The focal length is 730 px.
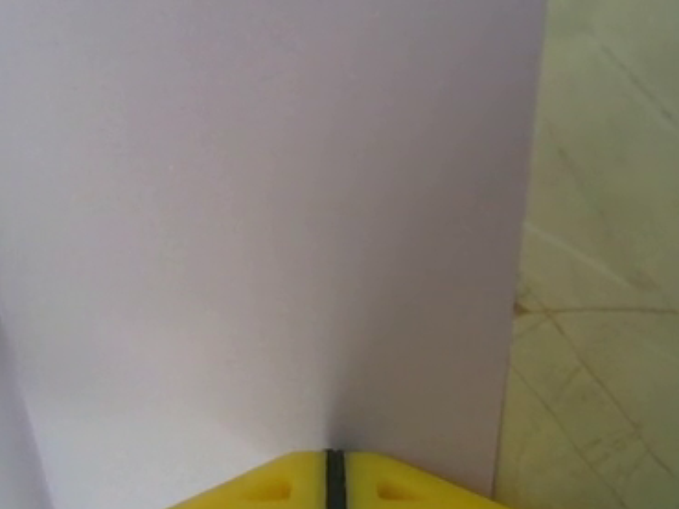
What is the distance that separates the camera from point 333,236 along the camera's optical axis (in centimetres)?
7.8

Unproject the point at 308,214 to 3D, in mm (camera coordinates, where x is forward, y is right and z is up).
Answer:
(78, -3, 4)

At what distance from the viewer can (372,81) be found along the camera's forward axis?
0.07 m

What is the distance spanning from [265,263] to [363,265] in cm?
1.4

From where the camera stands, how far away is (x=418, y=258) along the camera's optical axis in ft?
0.24

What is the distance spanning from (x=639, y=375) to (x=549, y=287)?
11 mm

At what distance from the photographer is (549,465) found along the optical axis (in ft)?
0.25

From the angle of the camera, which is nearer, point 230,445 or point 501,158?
point 501,158

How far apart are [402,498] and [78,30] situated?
0.07 metres

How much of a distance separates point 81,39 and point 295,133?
0.03m

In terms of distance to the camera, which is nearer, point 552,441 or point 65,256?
point 552,441

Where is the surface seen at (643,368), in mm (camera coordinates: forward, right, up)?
(65, 27, -10)

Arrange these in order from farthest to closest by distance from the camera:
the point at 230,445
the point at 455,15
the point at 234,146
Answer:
the point at 230,445 > the point at 234,146 > the point at 455,15

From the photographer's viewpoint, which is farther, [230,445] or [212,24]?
[230,445]

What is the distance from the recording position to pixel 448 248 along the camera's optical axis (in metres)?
0.07

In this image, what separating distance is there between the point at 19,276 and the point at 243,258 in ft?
0.18

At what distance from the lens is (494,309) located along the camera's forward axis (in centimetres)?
7.1

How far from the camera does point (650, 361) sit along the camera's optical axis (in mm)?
64

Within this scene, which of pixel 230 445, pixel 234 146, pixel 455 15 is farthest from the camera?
pixel 230 445

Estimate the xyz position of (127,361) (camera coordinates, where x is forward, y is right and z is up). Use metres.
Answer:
(0.113, -0.033, -0.017)

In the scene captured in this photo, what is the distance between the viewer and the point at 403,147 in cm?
6.8

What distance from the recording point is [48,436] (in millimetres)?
142
